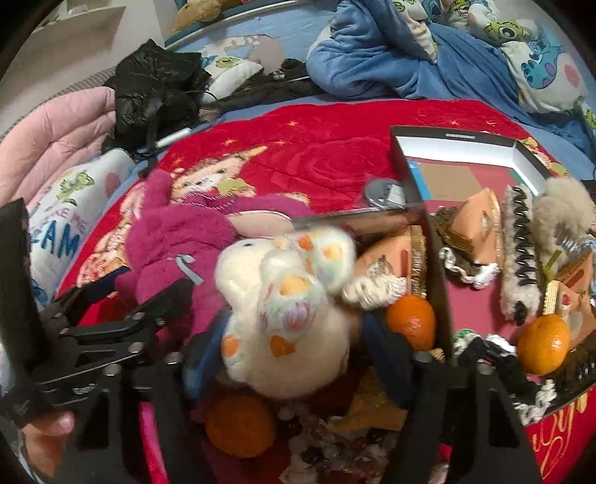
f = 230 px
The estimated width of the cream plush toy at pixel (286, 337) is 5.3 cm.
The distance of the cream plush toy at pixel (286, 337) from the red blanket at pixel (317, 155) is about 27.7 cm.
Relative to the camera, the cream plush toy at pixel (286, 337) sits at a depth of 8.5 cm.
